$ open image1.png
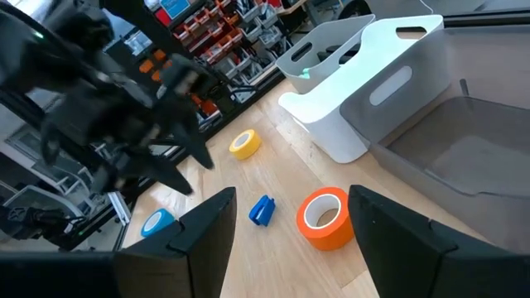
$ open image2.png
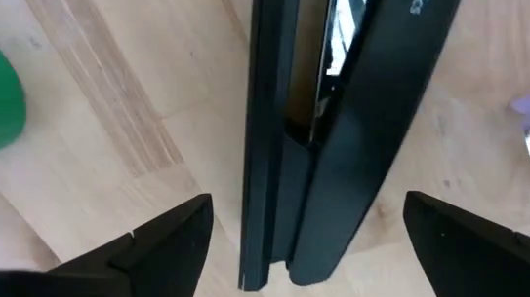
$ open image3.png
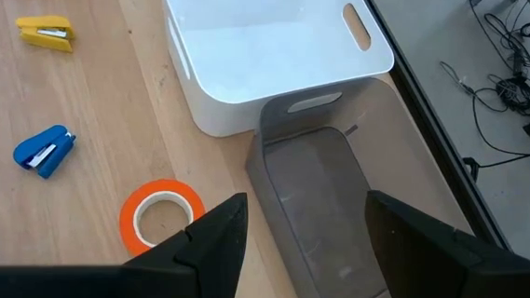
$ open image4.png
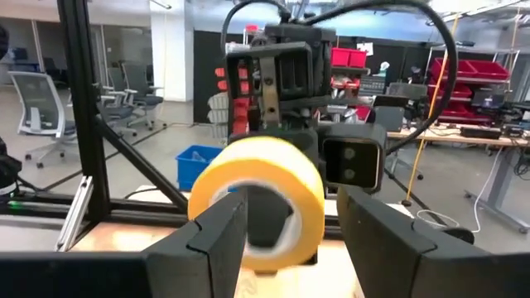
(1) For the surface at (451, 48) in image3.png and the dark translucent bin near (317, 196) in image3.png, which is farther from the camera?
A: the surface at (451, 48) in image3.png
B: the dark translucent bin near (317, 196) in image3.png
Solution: A: the surface at (451, 48) in image3.png
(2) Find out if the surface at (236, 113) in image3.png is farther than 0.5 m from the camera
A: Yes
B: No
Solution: B: No
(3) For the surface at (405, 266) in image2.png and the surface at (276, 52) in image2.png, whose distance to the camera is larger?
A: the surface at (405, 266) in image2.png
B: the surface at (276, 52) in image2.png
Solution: A: the surface at (405, 266) in image2.png
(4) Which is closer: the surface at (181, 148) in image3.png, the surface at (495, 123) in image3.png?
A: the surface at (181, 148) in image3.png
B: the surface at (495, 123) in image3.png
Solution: A: the surface at (181, 148) in image3.png
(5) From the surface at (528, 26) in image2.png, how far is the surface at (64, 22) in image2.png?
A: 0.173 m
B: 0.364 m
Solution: A: 0.173 m
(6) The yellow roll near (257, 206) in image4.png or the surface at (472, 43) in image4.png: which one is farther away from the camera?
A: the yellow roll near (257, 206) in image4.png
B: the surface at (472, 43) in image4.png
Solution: B: the surface at (472, 43) in image4.png
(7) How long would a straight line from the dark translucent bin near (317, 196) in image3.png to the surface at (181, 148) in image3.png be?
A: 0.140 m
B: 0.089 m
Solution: A: 0.140 m
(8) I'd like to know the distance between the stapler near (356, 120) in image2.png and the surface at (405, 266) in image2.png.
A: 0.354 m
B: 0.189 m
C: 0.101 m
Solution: C: 0.101 m
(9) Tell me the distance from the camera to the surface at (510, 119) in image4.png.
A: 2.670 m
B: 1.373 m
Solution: A: 2.670 m
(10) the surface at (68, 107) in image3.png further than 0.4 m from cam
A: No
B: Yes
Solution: A: No
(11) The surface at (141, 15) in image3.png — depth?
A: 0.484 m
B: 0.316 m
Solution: B: 0.316 m
